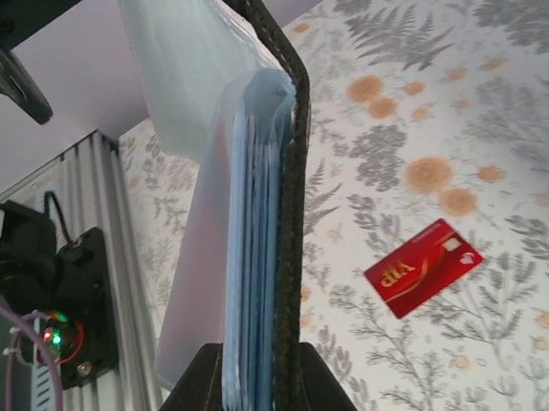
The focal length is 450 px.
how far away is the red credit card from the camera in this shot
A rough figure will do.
381 millimeters.
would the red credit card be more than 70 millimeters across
No.
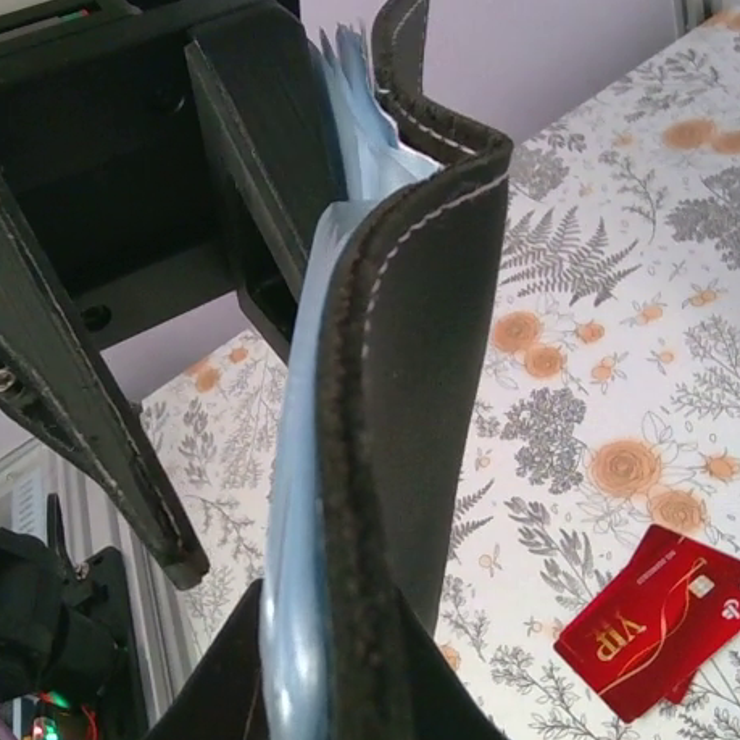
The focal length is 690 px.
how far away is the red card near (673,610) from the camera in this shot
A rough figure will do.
369 millimeters.
